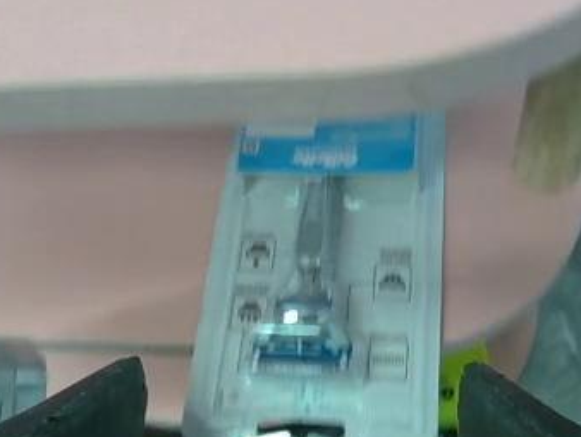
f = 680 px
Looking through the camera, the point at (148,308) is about 30.8cm away.
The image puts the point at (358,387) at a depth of 26.9cm.
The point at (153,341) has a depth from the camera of 29.9cm.
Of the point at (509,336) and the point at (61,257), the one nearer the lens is the point at (61,257).
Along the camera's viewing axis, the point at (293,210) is 31.6cm out.
